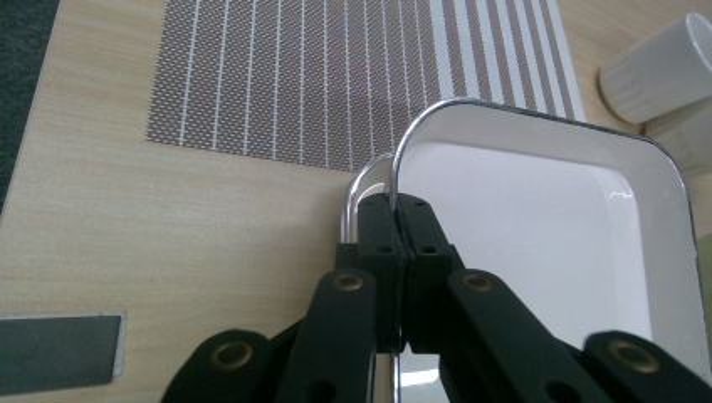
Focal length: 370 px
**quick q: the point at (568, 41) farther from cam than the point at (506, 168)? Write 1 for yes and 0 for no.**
1

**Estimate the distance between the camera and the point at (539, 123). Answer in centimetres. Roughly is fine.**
roughly 17 cm

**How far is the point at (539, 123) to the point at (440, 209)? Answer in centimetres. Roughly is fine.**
roughly 6 cm

